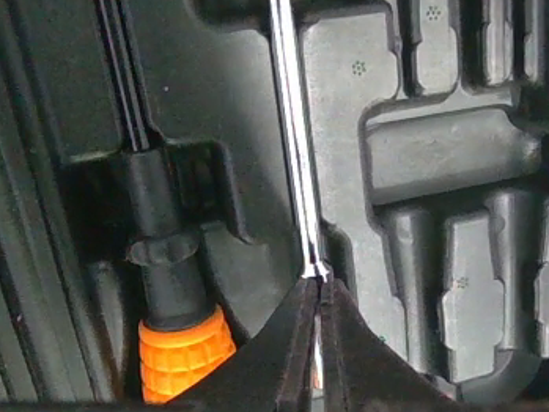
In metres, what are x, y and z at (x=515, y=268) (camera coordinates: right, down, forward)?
(0.069, 0.018, 0.169)

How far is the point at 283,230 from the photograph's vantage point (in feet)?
0.49

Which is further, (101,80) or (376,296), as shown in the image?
(376,296)

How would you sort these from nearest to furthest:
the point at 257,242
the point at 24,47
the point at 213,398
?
the point at 213,398 → the point at 24,47 → the point at 257,242

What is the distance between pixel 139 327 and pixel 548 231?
4.38 inches

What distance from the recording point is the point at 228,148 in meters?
0.14

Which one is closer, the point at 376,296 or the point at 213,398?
the point at 213,398

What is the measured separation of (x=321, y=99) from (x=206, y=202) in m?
0.04

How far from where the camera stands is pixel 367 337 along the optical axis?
0.337 feet

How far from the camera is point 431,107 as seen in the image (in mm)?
154

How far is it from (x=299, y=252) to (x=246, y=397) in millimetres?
73

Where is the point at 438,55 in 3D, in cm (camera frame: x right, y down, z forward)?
(3.9, -3.5, 14.2)

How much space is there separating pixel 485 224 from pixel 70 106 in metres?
0.10

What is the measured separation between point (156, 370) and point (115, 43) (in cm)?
7.6

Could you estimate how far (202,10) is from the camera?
13.2cm

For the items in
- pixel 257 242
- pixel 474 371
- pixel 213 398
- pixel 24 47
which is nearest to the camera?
pixel 213 398

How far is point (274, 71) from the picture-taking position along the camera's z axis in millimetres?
136

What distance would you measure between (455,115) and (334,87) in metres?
0.04

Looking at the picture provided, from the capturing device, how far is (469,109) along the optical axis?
0.16 meters

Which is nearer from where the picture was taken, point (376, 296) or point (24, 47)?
point (24, 47)

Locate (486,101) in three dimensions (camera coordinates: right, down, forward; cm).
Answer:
(5.6, -2.8, 15.7)

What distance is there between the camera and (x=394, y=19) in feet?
0.46

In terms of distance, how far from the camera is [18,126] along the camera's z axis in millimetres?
129
